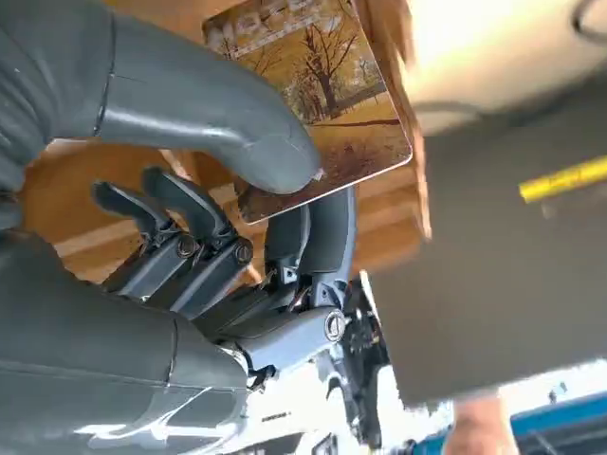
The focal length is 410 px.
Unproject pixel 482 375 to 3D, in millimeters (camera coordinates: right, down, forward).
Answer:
(126, 105, 286)

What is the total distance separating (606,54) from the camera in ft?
1.234

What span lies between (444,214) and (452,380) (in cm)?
14.8

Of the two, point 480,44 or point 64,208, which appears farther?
point 480,44

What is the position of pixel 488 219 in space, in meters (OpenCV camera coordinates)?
(0.161, -0.007, 0.354)

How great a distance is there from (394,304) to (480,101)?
0.724 feet

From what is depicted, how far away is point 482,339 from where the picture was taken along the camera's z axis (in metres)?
0.300

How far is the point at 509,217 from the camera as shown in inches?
13.75

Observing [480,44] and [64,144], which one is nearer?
[64,144]

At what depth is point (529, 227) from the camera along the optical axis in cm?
33.7

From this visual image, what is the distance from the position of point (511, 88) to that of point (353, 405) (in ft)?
6.321

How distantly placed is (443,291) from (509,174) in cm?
13.2

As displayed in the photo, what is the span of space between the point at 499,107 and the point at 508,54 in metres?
0.083

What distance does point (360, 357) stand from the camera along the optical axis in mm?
2094

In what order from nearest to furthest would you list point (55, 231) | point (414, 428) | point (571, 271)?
point (55, 231) → point (571, 271) → point (414, 428)

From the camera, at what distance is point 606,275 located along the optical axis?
0.295 meters

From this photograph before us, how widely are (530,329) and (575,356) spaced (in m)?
0.031

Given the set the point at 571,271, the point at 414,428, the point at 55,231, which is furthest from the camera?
the point at 414,428

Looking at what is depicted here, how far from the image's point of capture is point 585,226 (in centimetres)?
32.2

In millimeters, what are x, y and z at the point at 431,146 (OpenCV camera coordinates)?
(132, -84, 425)

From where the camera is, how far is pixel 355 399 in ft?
6.683

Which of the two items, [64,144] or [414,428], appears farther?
[414,428]

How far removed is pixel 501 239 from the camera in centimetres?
34.1
